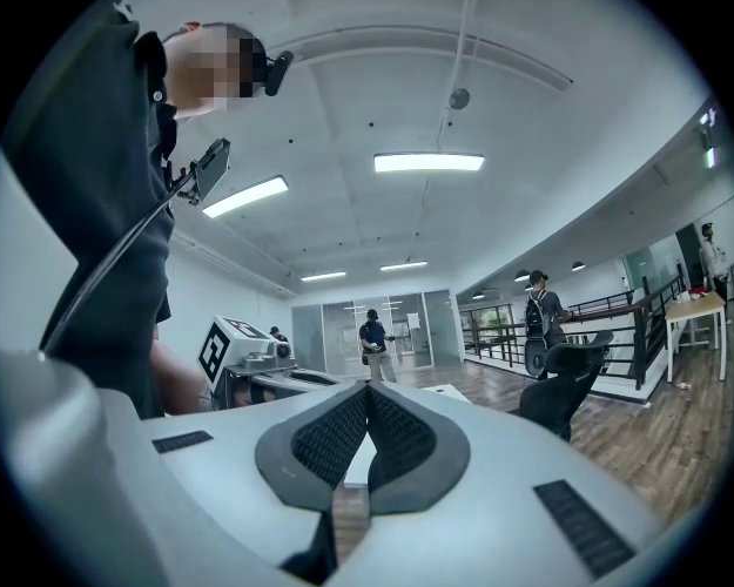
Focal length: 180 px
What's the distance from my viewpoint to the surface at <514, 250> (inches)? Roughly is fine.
Seen from the camera, the surface at <514, 250> lies at a depth of 99 in.
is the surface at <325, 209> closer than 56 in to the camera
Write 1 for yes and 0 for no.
0
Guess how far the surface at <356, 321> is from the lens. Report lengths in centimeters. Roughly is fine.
Relative to the camera, the surface at <356, 321> sits at a depth of 534 cm.
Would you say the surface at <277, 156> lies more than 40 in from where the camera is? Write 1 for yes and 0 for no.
1
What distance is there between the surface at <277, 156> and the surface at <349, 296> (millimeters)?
The surface at <349, 296> lies at a distance from the surface at <277, 156> of about 4138 mm.
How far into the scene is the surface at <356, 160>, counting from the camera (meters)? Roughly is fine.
The surface at <356, 160> sits 2.24 m from the camera.
